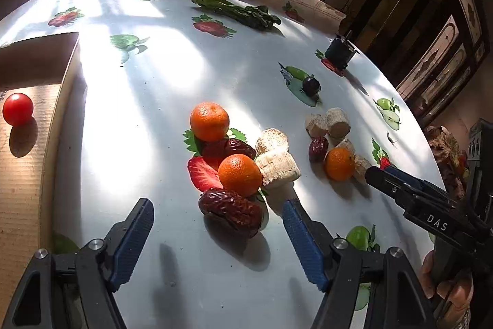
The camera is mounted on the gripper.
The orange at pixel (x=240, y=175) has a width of 28 millimeters.
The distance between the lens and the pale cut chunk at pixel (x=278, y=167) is 153 millimeters.
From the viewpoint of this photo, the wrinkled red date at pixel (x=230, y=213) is 125 millimeters away.
